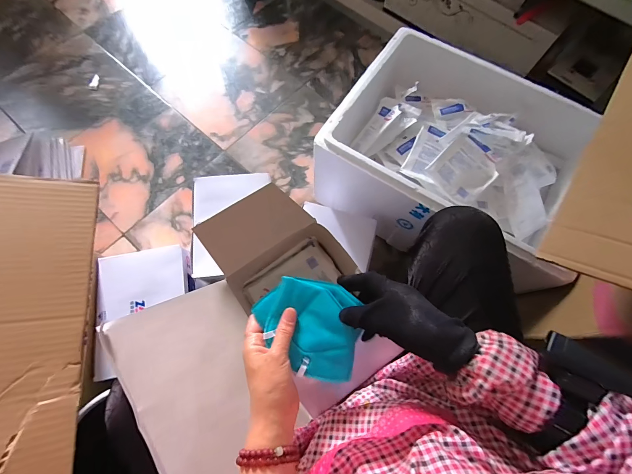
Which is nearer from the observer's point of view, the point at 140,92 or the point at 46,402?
the point at 46,402

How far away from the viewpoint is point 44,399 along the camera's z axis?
31.4 cm

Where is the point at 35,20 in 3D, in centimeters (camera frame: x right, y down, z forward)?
(-103.1, -79.5, 108.5)

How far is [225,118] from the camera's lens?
1015 millimetres

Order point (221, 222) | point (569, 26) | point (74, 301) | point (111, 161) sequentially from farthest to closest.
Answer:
point (111, 161) → point (569, 26) → point (221, 222) → point (74, 301)

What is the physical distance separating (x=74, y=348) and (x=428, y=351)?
40.9cm

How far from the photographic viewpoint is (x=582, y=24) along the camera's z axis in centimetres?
73.5

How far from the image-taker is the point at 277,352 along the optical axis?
0.342 metres

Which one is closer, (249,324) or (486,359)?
(486,359)

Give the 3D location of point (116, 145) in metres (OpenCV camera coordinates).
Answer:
(-0.654, -0.300, 0.966)

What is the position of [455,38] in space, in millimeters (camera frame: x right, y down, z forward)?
(444, -632, 942)

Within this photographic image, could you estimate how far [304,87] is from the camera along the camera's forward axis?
1.045 metres

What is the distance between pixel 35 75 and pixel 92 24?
28.5 centimetres

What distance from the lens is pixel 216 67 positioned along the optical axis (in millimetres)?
1082

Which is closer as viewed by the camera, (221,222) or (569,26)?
(221,222)

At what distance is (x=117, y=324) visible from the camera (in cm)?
36.3

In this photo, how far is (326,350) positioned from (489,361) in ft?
0.577

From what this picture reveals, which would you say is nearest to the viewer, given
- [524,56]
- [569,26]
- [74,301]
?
[74,301]

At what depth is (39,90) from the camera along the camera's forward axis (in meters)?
1.033

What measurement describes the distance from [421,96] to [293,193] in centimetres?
46.0

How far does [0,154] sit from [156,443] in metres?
1.007

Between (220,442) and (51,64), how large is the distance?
1.393 m

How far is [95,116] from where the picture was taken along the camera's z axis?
1004 mm
